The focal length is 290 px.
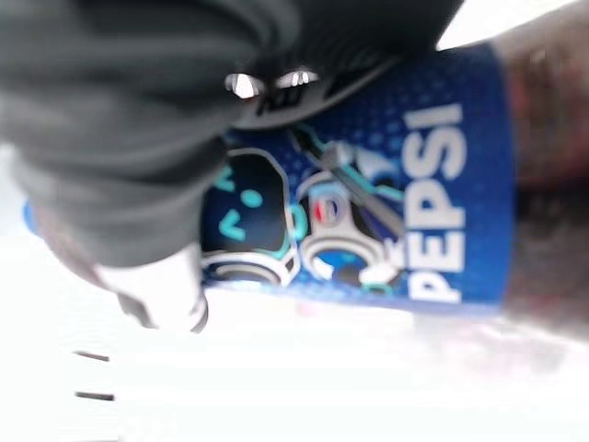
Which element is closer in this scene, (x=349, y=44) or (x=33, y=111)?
(x=33, y=111)

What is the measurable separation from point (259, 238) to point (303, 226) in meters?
0.014

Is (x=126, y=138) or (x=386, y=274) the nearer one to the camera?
(x=126, y=138)

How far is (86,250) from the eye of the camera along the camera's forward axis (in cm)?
7.2

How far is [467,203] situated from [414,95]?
0.086ft

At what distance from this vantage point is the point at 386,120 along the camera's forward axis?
0.065 metres

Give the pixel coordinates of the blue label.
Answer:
[368, 211]

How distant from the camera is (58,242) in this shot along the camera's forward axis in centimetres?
7.7

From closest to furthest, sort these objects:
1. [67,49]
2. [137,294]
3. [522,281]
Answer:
[67,49], [522,281], [137,294]

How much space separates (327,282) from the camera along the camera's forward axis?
0.081 m

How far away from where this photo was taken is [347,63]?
76 mm

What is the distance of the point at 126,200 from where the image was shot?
5.8 cm

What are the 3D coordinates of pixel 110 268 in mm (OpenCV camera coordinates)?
(-45, 9, 77)

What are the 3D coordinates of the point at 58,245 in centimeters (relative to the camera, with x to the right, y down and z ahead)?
(-6.1, 0.3, 7.9)

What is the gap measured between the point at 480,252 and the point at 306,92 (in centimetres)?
5.7

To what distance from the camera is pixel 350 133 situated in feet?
0.222

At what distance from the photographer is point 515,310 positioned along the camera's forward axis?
0.066 metres
